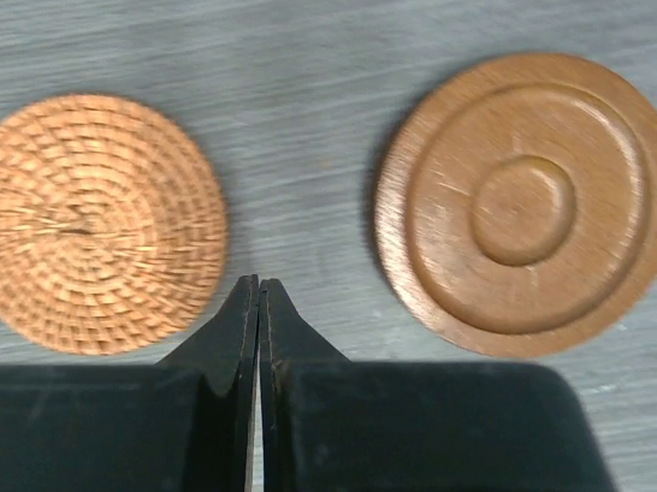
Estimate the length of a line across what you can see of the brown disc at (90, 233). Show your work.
Actual size ≈ 9.5 cm
Endpoints: (90, 95), (90, 353)
Size in the image = 353 − 95 = 258 px
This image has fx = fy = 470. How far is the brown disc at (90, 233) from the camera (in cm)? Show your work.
Depth = focal length × actual size ÷ size in the image = 470 × 9.5 ÷ 258 = 17.3 cm
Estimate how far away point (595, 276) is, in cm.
17.3
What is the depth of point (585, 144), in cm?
16.6
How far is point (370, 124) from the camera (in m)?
0.172
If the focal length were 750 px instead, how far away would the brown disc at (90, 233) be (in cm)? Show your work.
Depth = focal length × actual size ÷ size in the image = 750 × 9.5 ÷ 258 = 27.6 cm
